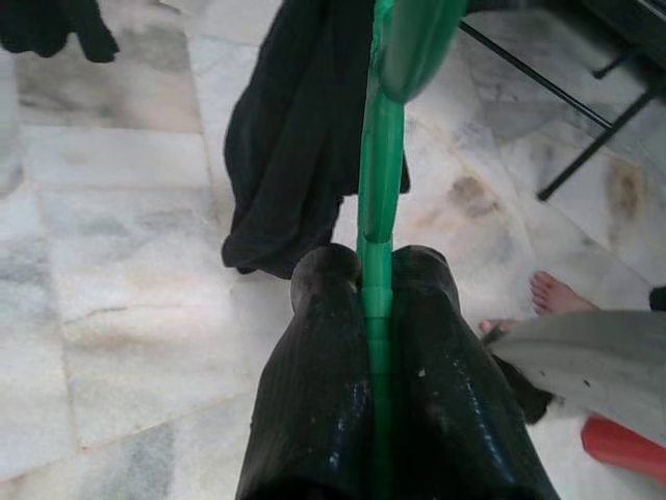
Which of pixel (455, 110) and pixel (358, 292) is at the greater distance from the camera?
pixel (455, 110)
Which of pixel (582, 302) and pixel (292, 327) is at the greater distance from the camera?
pixel (582, 302)
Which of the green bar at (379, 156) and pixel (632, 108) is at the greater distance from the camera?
pixel (632, 108)
